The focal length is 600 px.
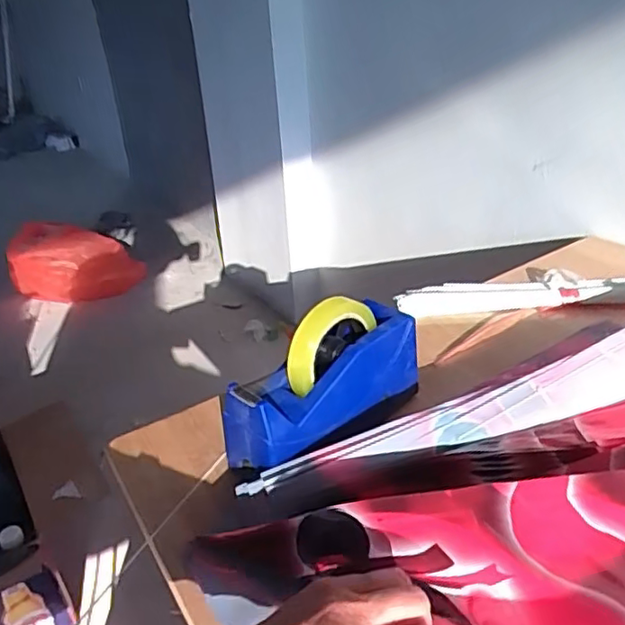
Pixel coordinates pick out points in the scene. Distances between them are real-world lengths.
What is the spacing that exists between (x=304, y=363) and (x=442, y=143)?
2.272ft

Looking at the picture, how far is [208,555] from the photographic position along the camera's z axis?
461 mm

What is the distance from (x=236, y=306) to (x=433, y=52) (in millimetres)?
1007

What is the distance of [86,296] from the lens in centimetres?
197.5

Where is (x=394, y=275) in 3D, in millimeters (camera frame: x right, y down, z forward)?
(186, -85, 1369)

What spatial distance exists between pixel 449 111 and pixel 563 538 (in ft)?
2.641

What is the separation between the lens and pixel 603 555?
0.388 meters

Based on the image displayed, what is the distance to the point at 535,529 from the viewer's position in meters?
0.398

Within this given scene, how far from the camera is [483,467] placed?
486mm

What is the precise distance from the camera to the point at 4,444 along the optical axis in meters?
1.047

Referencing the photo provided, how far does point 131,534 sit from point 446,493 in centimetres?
88.3

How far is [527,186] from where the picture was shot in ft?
3.426

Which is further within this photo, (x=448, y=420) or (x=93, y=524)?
(x=93, y=524)

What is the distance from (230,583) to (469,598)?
0.175 metres

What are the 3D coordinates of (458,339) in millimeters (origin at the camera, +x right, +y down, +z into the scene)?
(170, 32, 699)

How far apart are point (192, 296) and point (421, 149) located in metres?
1.010

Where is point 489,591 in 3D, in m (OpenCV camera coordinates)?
(0.107, 0.169, 0.363)

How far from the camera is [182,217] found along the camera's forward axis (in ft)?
7.423

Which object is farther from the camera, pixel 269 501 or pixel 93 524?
pixel 93 524

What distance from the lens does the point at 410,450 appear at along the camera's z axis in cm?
49.8

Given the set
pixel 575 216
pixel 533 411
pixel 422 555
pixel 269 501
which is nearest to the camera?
pixel 422 555

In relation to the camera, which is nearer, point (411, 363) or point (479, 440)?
point (479, 440)

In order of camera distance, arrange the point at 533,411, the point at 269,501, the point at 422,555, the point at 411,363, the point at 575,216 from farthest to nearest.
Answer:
the point at 575,216 → the point at 411,363 → the point at 533,411 → the point at 269,501 → the point at 422,555
